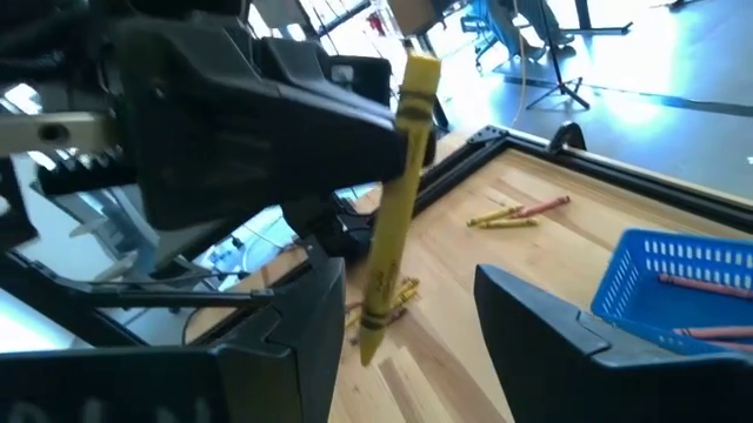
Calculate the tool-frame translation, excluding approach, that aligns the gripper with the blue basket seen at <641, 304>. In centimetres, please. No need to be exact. Right 25 centimetres / down 17 centimetres.
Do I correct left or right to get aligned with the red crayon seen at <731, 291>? Right.
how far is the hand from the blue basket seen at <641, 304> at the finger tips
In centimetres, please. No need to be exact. 39 centimetres.
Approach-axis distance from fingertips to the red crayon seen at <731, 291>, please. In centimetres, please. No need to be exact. 21 centimetres.
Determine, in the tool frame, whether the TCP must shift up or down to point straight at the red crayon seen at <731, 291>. Down.
